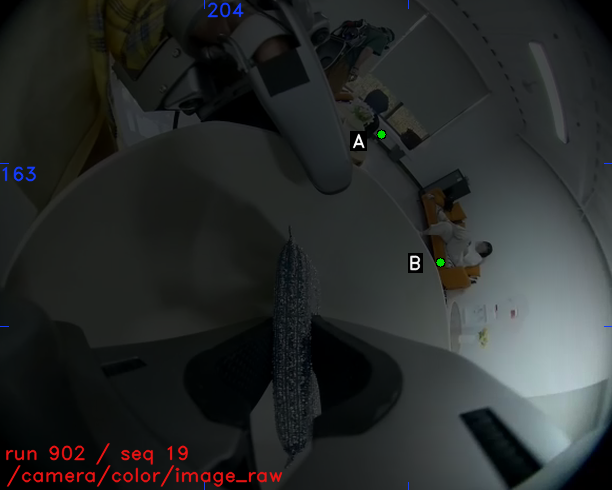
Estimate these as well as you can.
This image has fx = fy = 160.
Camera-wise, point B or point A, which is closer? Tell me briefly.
Going with point B.
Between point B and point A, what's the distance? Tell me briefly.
257 cm or so.
